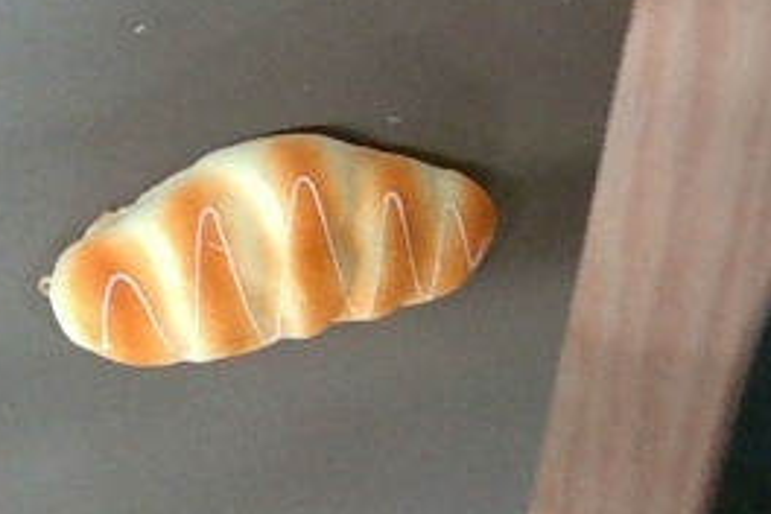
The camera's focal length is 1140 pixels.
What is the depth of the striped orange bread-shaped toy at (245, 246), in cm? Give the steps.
Actual size ~ 13.1 cm
Endpoints: (51, 300), (476, 184)
Size in the image = sqrt((476 - 51)**2 + (300 - 184)**2) = 441 px
Distance from the camera = focal length * actual size / size in the image = 1140 * 13.1 / 441 = 33.9 cm
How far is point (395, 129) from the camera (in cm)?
36.4
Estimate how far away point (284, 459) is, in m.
0.39
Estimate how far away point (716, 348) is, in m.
0.16
